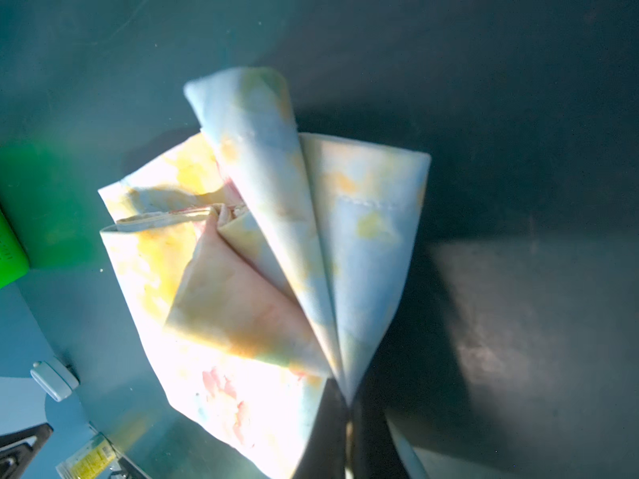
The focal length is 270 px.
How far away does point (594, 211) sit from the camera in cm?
7.4

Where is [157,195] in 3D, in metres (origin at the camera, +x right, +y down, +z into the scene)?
(-0.099, -0.026, 0.173)

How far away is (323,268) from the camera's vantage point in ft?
0.32

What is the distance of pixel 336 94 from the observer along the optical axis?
104mm

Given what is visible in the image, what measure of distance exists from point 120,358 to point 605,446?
51.2 cm

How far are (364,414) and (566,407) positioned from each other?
85 millimetres

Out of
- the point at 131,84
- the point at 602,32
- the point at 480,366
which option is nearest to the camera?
the point at 602,32

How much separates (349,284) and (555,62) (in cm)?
8.5

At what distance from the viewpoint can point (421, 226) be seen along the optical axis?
0.10 m

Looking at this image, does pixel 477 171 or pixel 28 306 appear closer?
pixel 477 171

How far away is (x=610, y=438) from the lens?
3.63 inches

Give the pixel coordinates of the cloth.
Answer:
(247,269)

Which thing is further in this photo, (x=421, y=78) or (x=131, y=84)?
(x=131, y=84)

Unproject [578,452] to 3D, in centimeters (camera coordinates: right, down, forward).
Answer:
(10.2, 7.8, 10.0)

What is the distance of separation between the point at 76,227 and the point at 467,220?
0.40 meters

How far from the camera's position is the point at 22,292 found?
68.8 centimetres

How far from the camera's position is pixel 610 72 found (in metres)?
0.06

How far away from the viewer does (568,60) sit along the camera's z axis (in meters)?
0.07
